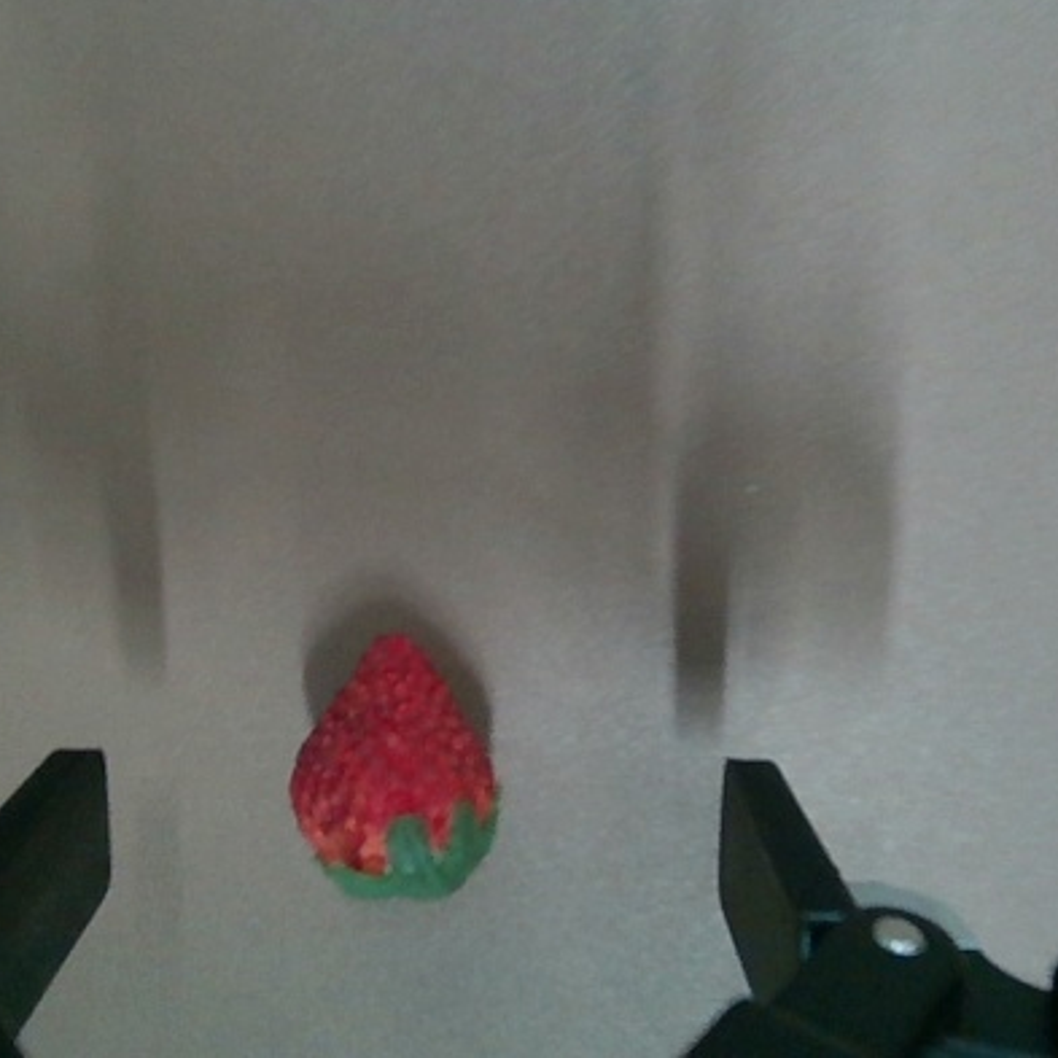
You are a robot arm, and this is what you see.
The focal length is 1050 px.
Operator: Estimate the red strawberry's real width, not how big it looks in the image. Reply in plain English.
Robot: Just about 2.9 cm.
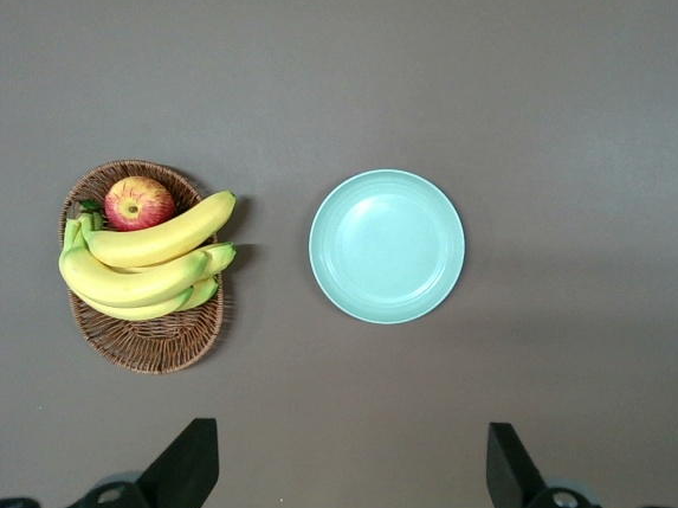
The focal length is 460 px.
Operator: Estimate the pale mint-green plate's real width, not how big it looks in the image. Reply in plain English.
Robot: Just about 20.2 cm.
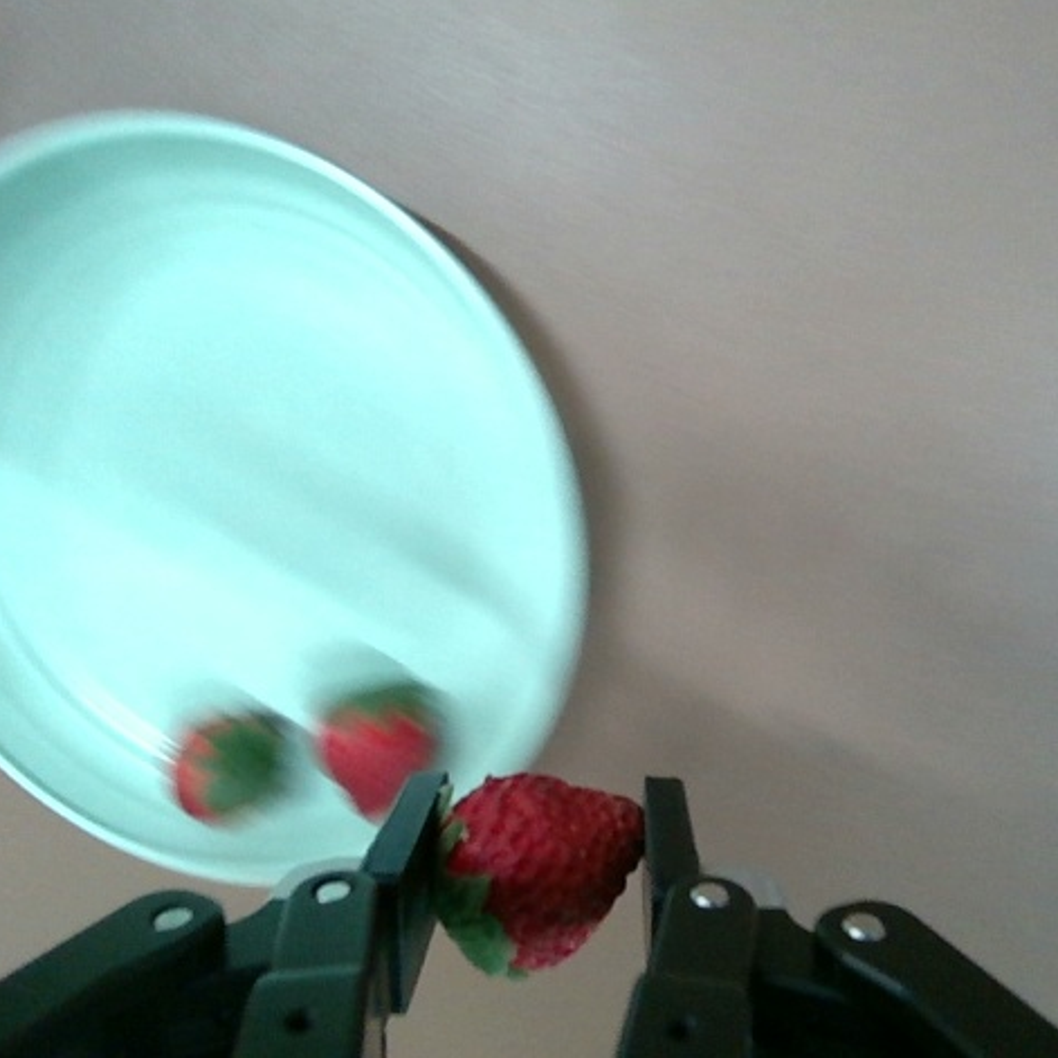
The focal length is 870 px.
Operator: Estimate the strawberry's real width, not how big it looks in the image. Reply in plain English.
Robot: Just about 2.9 cm.
